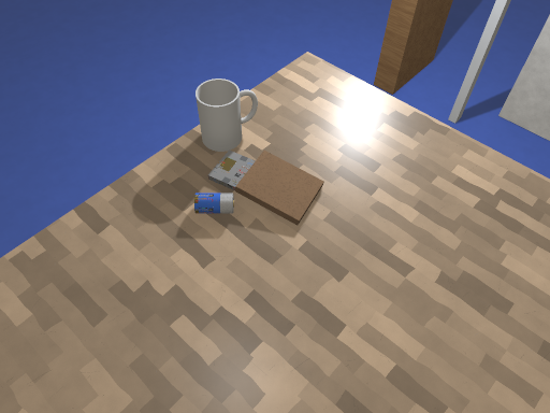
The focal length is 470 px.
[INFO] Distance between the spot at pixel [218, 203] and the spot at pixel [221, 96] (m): 0.218
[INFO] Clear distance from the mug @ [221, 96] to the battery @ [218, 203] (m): 0.116
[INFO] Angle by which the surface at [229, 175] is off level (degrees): 0
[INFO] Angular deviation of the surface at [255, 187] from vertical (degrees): 82
